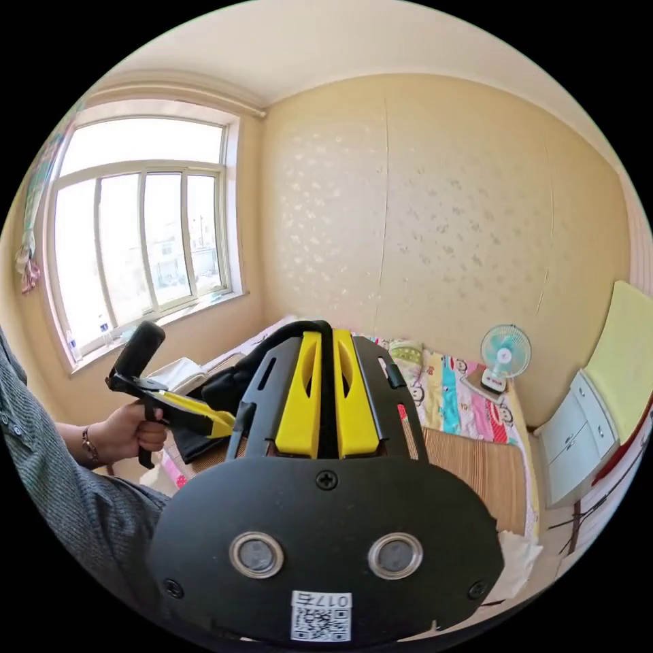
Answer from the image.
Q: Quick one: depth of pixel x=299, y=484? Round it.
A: Approximately 4 centimetres.
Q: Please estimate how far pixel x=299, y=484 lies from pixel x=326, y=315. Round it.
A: About 209 centimetres, straight-line.
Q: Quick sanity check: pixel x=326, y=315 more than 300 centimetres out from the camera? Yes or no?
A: no
